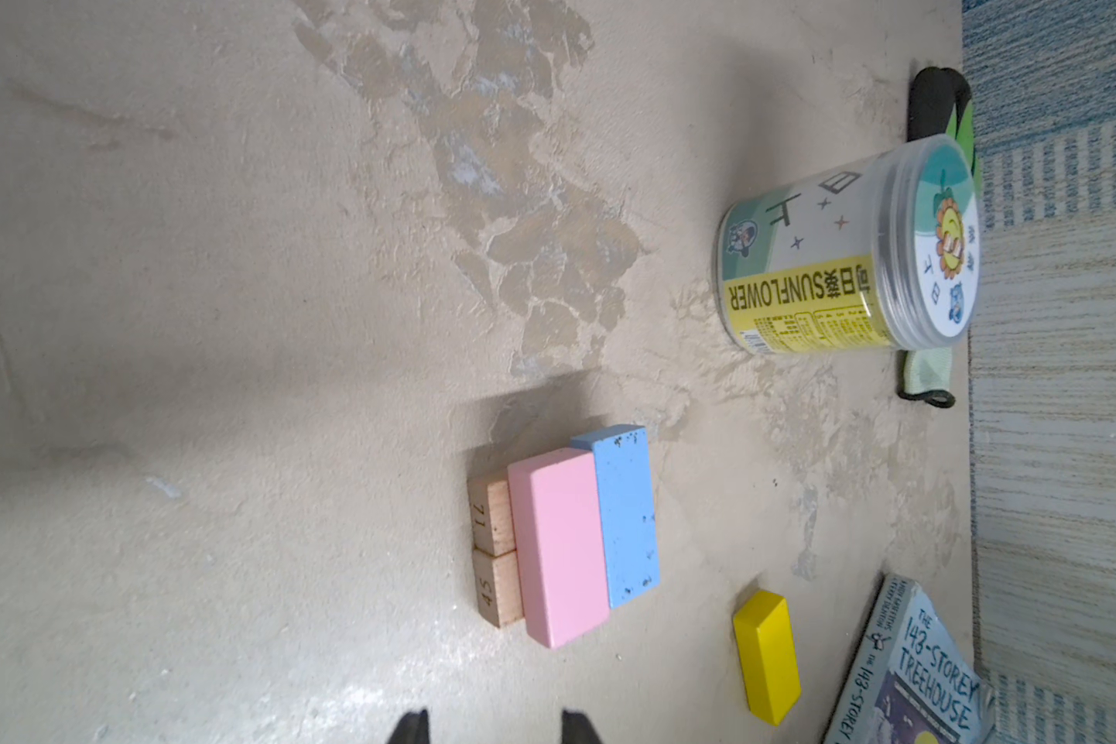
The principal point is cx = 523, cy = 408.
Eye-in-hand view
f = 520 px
[request] Can you work out the 3D position of the book relative to the camera? Please use x right, y down, z forward and give the numbers in cm.
[reply] 29.3, 21.6, 36.8
